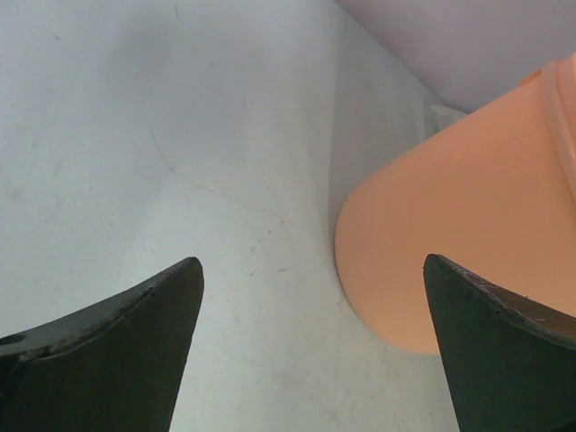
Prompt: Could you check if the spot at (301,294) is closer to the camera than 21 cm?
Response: No.

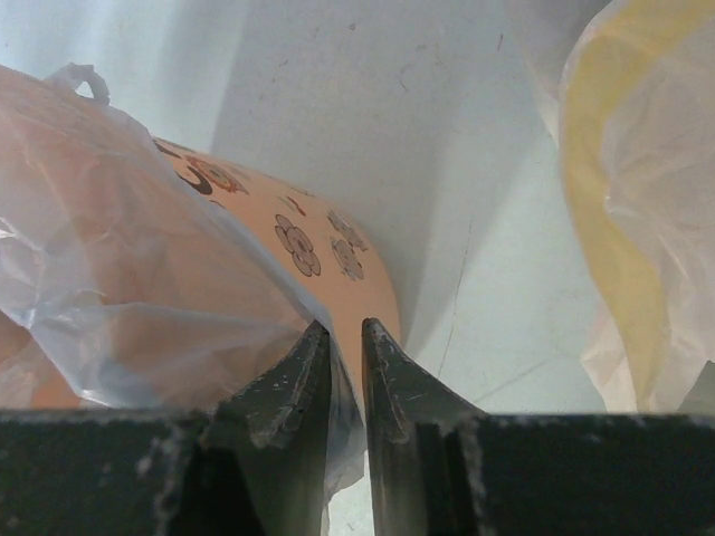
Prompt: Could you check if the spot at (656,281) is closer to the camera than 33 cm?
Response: Yes.

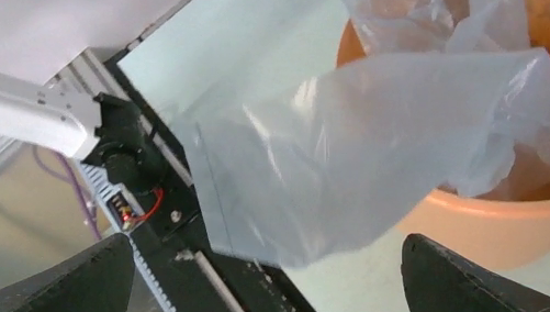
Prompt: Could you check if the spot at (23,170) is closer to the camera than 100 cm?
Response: Yes.

